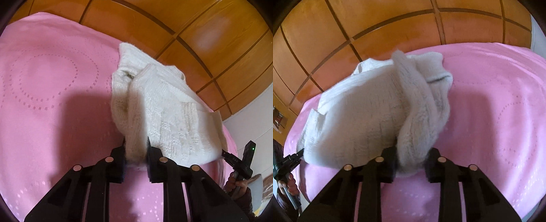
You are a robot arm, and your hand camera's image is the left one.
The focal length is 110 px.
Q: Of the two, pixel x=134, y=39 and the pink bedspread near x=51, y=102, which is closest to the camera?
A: pink bedspread near x=51, y=102
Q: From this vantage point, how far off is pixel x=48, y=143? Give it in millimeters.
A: 67
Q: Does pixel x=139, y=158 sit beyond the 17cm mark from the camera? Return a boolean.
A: false
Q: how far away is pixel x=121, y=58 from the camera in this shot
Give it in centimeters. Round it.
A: 21
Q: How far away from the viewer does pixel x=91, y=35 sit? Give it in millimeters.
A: 216
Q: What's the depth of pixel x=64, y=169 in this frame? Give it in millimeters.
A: 66
